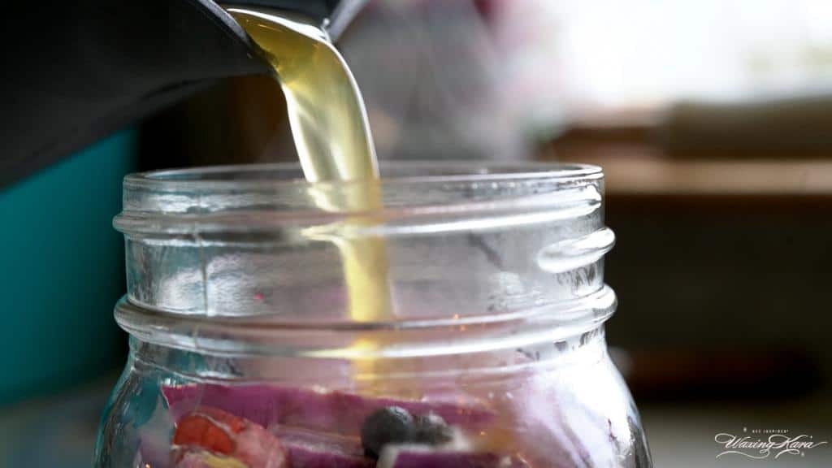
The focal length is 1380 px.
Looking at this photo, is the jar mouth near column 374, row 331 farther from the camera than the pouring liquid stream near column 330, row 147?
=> no
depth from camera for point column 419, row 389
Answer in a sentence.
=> The camera is 19 centimetres from point column 419, row 389.
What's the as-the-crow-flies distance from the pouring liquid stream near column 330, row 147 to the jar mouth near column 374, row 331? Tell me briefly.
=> About 4 centimetres apart.
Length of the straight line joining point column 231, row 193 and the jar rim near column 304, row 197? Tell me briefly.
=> Somewhere around 1 centimetre.
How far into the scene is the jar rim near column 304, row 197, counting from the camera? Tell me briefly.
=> Around 19 centimetres.
